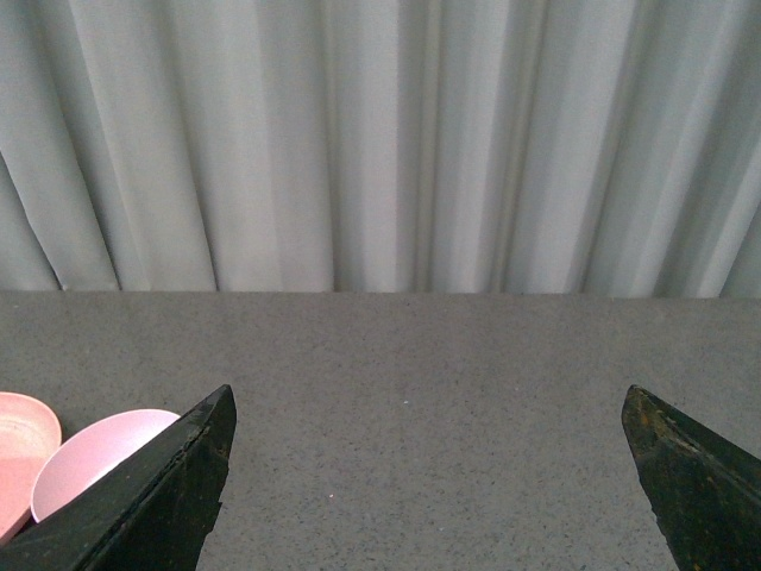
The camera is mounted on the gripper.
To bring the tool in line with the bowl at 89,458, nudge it left.
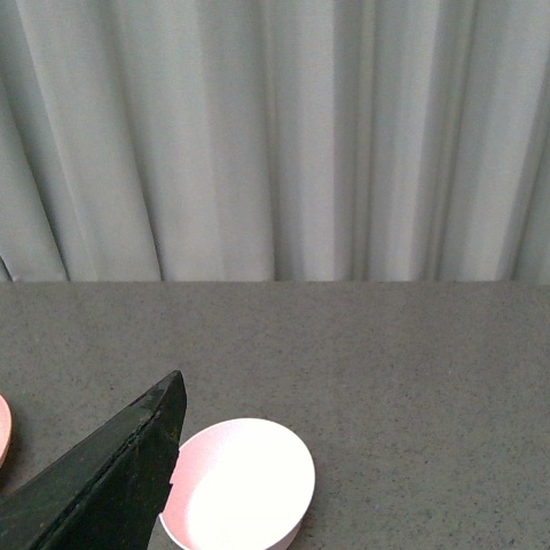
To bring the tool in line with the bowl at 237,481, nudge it left.
